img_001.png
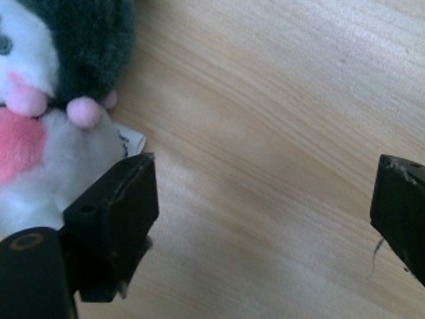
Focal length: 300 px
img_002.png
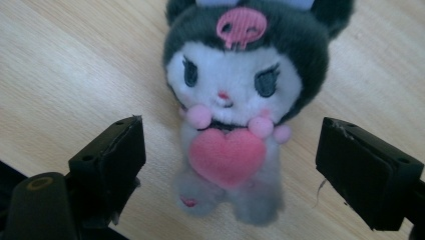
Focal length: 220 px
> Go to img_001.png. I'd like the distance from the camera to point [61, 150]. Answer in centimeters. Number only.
10
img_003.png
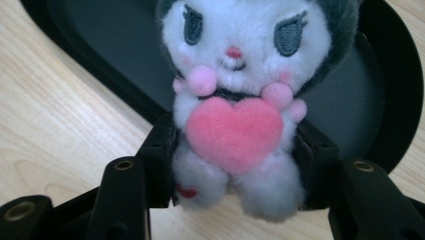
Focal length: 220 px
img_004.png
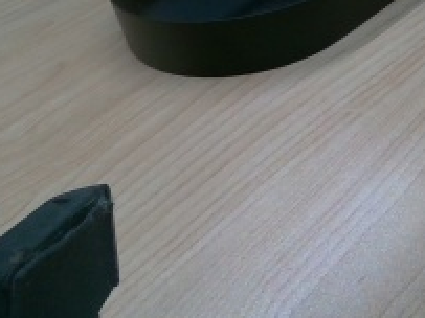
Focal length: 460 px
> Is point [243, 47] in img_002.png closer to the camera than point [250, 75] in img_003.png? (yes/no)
no
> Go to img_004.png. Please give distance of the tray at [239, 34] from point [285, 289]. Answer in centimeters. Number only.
13
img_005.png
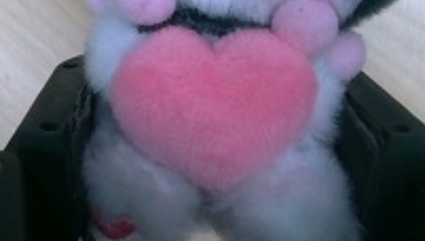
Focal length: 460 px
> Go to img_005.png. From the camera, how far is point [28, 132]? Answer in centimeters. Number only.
7
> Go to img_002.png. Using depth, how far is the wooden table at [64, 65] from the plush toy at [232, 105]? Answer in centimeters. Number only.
11
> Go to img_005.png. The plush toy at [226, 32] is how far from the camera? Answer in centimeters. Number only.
6
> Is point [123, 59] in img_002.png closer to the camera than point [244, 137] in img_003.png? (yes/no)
no
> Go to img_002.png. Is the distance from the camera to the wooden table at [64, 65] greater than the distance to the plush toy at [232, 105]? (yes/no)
yes
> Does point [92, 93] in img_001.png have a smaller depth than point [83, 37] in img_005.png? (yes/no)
yes
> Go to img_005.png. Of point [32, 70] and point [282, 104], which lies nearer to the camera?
point [282, 104]
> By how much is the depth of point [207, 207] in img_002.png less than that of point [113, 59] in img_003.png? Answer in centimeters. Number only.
7
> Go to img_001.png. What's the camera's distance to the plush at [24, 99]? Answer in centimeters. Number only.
9
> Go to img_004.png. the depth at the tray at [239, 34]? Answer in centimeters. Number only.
22
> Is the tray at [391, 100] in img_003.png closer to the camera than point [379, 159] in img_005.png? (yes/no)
no
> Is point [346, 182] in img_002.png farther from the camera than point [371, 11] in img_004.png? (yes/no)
no
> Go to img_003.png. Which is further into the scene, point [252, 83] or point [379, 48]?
point [379, 48]
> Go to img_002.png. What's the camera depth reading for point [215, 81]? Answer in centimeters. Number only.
9
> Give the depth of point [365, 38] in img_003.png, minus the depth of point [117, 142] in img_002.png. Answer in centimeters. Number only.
9
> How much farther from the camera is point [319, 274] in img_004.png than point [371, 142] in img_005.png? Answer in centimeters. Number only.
7
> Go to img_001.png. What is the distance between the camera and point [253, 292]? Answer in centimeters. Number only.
15
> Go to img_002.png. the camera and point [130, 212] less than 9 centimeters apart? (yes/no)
no
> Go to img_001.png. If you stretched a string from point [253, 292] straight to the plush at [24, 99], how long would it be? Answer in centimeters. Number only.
13
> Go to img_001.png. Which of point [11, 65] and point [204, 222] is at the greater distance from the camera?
point [204, 222]
